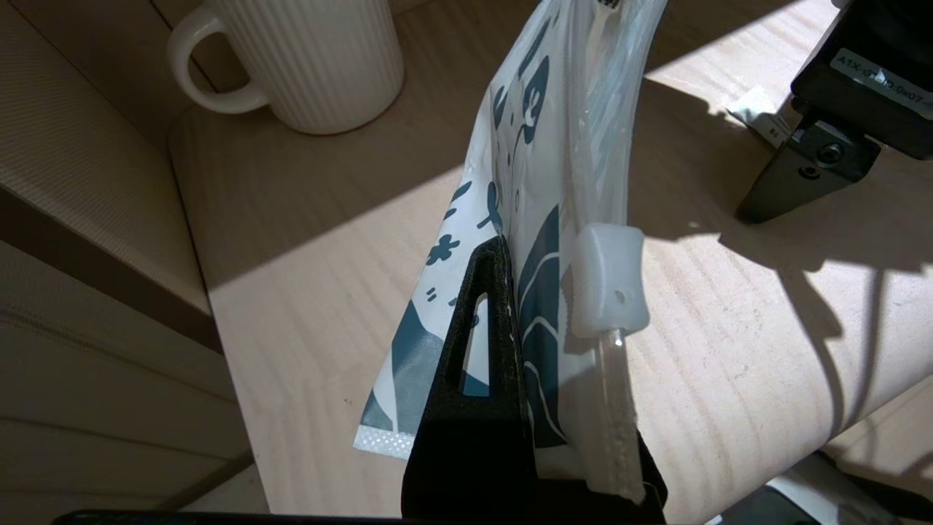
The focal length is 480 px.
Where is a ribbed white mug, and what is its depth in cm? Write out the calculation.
Position in the image: (315, 46)
Endpoints: (171, 67), (402, 67)
Size in the image = 402 - 171 = 231 px
Physical size ≈ 12.5 cm
Distance from the camera = focal length · physical size / size in the image = 480 · 12.5 / 231 = 26.0 cm
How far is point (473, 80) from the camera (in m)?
0.306
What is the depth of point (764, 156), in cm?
25.5
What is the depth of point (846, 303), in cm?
21.7
